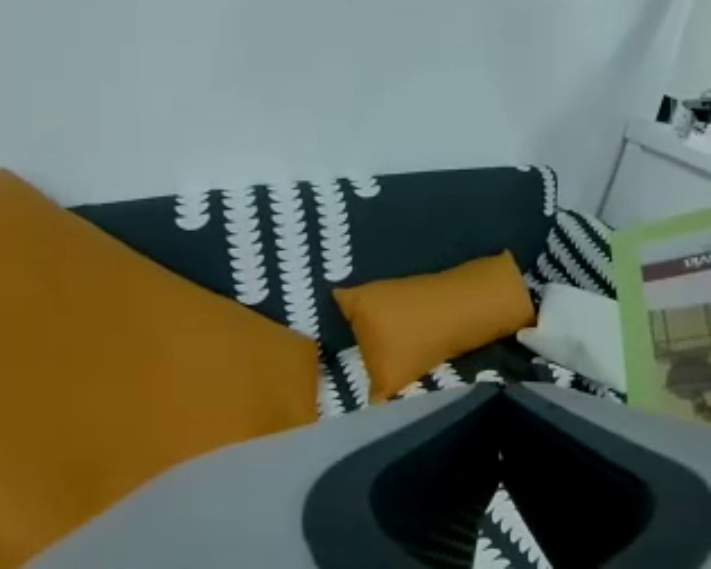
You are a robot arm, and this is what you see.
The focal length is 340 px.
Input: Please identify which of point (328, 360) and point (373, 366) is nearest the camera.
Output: point (373, 366)
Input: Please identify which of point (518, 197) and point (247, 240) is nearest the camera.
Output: point (247, 240)
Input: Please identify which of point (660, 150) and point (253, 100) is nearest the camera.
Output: point (253, 100)
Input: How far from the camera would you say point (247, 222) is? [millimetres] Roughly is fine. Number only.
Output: 524
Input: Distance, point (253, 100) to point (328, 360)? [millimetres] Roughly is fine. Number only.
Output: 445
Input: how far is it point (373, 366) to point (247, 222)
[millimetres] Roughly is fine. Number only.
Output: 289
